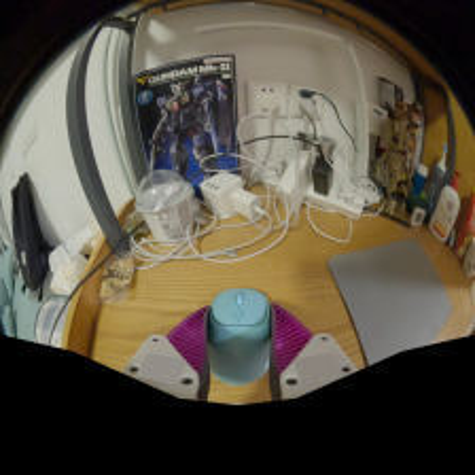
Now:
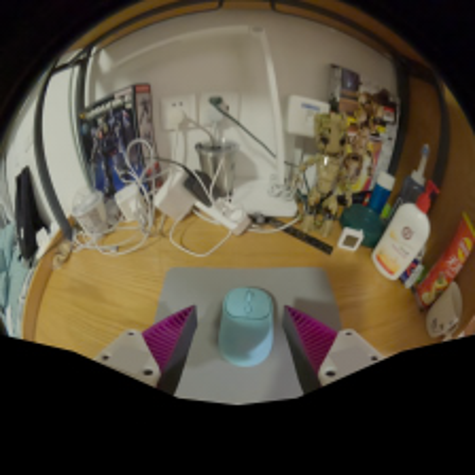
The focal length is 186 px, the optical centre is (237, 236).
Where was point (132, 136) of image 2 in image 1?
[229, 113]
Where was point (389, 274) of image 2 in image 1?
[441, 237]
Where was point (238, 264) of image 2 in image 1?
[374, 243]
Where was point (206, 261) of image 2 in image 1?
[352, 246]
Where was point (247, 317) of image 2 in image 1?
moved
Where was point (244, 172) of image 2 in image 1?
hidden
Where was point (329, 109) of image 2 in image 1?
[388, 115]
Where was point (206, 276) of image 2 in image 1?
[363, 258]
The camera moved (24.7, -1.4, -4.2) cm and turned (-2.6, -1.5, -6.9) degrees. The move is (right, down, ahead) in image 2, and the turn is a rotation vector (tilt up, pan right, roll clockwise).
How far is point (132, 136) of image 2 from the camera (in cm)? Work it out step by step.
Same point in image 1: (229, 113)
Lens distortion: too large to triangulate
Estimated depth ≈ 31.0 cm
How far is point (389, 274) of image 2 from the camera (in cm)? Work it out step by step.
Same point in image 1: (441, 237)
Lens distortion: too large to triangulate
Estimated depth ≈ 25.6 cm
